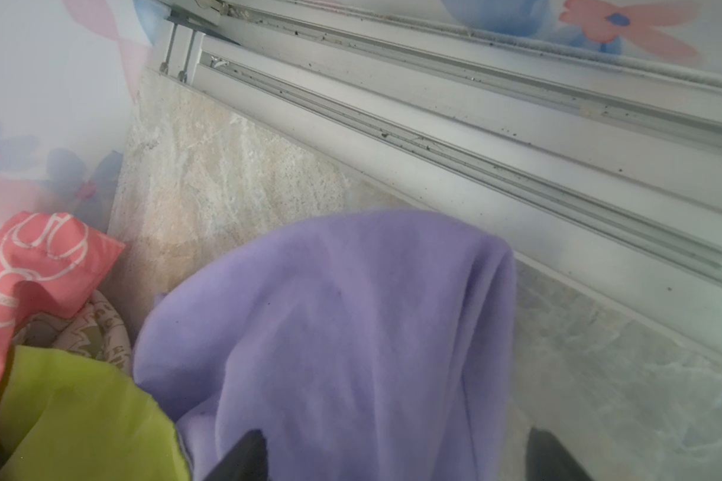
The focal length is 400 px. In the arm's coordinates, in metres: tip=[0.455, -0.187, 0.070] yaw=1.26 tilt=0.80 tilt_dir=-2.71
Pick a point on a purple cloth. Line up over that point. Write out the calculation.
Purple cloth: at (334, 340)
Spot straight below the gripper: (432, 426)
Error right in the picture ≈ -0.041 m
Error up in the picture ≈ 0.017 m
Picture right, in the arm's axes = (cos(yaw), sin(yaw)) = (cos(1.26), sin(1.26)) = (0.306, 0.952)
Picture up, in the arm's axes = (-sin(yaw), cos(yaw)) = (-0.952, 0.306)
Move = error right * picture right + error up * picture up = -0.041 * (0.306, 0.952) + 0.017 * (-0.952, 0.306) = (-0.029, -0.034) m
New position = tip + move = (0.455, -0.187) + (-0.029, -0.034) = (0.426, -0.221) m
Length of the move = sqrt((-0.029)^2 + (-0.034)^2) = 0.045 m
Lined up before the move (within 0.02 m)? 0.045 >= 0.02, so no
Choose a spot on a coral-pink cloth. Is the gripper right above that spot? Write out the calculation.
Coral-pink cloth: at (39, 263)
Spot straight below the gripper: (432, 426)
Error right in the picture ≈ -0.208 m
Error up in the picture ≈ 0.042 m
Picture right, in the arm's axes = (cos(yaw), sin(yaw)) = (cos(1.26), sin(1.26)) = (0.306, 0.952)
Picture up, in the arm's axes = (-sin(yaw), cos(yaw)) = (-0.952, 0.306)
Move = error right * picture right + error up * picture up = -0.208 * (0.306, 0.952) + 0.042 * (-0.952, 0.306) = (-0.104, -0.185) m
New position = tip + move = (0.455, -0.187) + (-0.104, -0.185) = (0.351, -0.372) m
Length of the move = sqrt((-0.104)^2 + (-0.185)^2) = 0.212 m
Lined up (within 0.02 m)? 0.212 >= 0.02, so no
